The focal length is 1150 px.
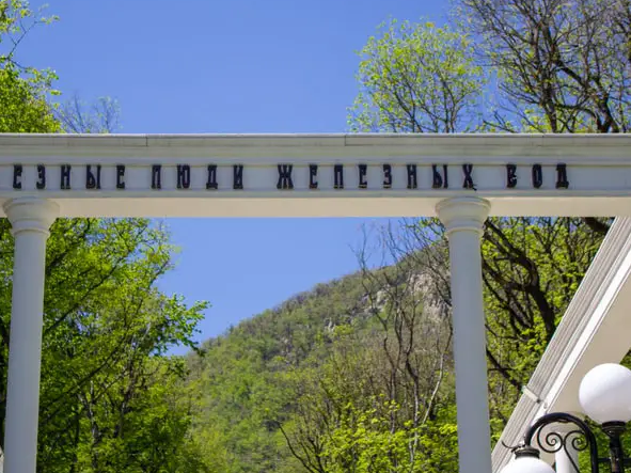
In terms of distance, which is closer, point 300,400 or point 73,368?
point 73,368

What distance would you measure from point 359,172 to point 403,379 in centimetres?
2991

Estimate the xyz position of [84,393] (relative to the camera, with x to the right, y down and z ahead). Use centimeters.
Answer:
(-660, 450, 3272)

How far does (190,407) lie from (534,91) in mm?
27832

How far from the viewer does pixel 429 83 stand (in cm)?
2906

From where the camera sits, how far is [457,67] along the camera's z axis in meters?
28.7

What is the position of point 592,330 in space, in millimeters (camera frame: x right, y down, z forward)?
(3696, 1260, 15674)

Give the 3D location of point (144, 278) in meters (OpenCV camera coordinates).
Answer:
(-5.03, 1.23, 33.79)

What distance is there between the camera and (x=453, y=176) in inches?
508

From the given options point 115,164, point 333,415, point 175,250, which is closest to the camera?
point 115,164

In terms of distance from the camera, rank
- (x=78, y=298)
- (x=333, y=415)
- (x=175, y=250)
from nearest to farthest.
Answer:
(x=78, y=298) → (x=175, y=250) → (x=333, y=415)

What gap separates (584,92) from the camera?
2387cm

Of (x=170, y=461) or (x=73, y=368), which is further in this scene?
(x=170, y=461)

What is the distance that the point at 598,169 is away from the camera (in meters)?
12.9

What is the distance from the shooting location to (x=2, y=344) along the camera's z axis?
29.2 meters

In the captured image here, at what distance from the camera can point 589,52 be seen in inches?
981

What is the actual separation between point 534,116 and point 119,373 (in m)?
15.1

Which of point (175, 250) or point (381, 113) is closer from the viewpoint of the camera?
point (381, 113)

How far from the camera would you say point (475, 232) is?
12881 millimetres

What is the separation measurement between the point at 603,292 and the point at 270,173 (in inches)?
200

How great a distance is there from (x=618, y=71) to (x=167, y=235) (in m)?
16.6

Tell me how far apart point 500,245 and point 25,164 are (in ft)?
52.1

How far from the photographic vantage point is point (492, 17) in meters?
25.7
